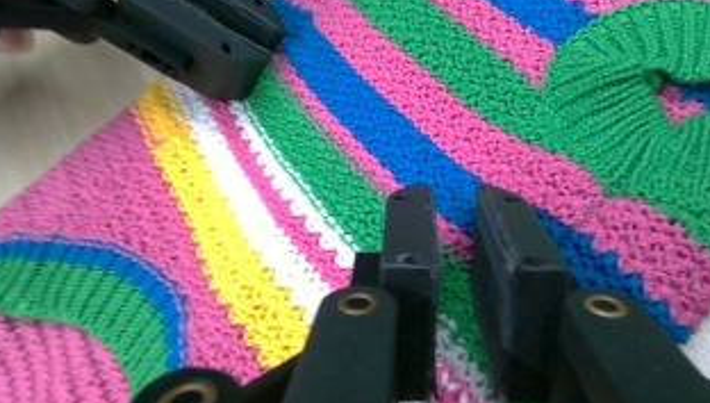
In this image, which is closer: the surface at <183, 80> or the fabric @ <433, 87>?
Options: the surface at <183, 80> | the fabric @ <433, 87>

the fabric @ <433, 87>

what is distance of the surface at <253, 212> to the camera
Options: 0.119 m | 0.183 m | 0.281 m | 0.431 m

0.119 m

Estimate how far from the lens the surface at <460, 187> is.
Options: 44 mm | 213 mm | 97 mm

97 mm

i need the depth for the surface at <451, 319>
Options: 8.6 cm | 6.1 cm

8.6 cm

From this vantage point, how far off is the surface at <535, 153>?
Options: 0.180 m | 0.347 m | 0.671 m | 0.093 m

0.093 m

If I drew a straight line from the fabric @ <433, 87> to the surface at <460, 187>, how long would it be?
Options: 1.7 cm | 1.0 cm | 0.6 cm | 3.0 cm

3.0 cm

